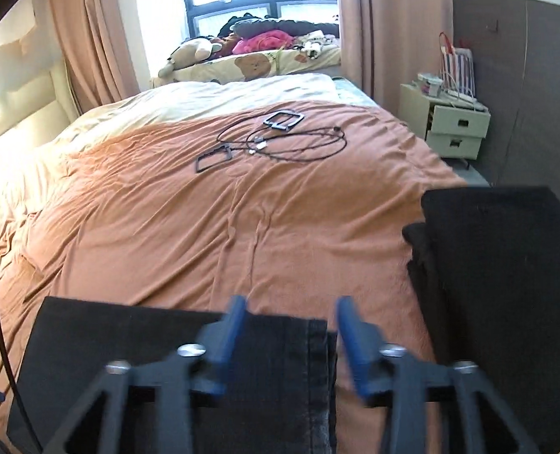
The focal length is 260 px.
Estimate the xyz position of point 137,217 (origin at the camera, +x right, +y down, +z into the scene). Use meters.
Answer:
(-0.275, -0.022, 0.459)

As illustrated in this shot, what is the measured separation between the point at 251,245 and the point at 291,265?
72 millimetres

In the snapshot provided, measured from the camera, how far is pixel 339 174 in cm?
43.1

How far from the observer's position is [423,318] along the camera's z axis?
9.23 inches

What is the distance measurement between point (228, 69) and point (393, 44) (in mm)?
967

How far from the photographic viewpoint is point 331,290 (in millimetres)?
293

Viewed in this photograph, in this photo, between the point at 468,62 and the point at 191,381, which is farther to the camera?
the point at 468,62

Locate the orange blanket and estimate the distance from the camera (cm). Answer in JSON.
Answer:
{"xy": [211, 239], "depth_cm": 39.5}

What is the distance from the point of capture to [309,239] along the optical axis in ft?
1.184

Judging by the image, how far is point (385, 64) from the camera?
119.9 centimetres

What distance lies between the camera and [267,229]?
0.394 meters

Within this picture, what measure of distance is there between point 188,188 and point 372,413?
48.2 cm

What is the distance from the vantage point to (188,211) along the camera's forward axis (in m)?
0.452

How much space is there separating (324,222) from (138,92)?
4.513 ft

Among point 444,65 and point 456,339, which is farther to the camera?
point 444,65

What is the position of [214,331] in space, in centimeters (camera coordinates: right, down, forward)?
(-2.5, 3.9, 9.3)

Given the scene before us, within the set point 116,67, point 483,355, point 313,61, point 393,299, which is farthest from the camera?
point 313,61

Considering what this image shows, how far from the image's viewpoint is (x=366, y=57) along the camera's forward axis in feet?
3.991
